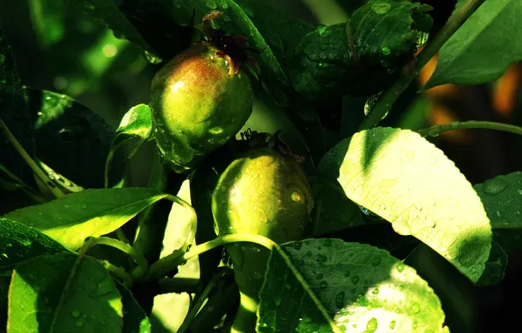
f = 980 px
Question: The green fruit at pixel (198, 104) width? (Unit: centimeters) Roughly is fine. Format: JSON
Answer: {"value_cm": 3}

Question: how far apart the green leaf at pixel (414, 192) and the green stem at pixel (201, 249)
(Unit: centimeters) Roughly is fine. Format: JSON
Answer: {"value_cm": 6}

